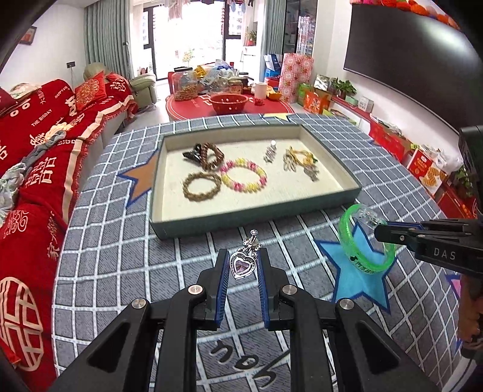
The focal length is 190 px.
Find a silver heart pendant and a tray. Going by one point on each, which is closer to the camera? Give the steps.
Silver heart pendant: pixel (242, 264), depth ≈ 12.5 cm
Tray: pixel (183, 219), depth ≈ 18.6 cm
Compare the depths: 12.5 < 18.6
Closer: silver heart pendant
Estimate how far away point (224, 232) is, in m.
0.219
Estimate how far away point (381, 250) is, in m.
0.202
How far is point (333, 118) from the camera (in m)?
0.528
